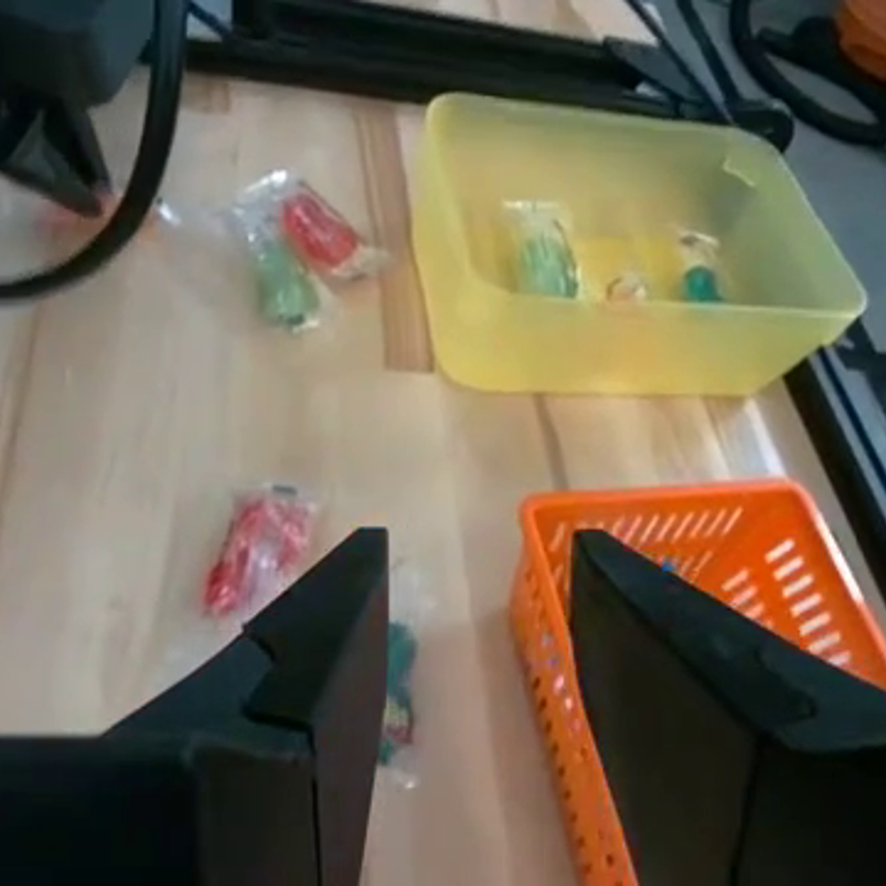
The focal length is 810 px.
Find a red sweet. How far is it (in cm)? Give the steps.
Pixel: (254, 547)
Opposite edges: (236, 614), (288, 489)
Size in the image = sqrt((288 - 236)^2 + (614 - 489)^2) = 135 px
True size: about 5.0 cm
Distance = focal length * true size / size in the image = 810 * 5.0 / 135 = 30.0 cm
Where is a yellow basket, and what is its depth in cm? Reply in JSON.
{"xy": [626, 247], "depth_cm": 43.6}
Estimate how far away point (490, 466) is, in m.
0.331
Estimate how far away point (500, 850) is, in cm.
24.7
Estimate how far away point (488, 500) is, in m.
0.321
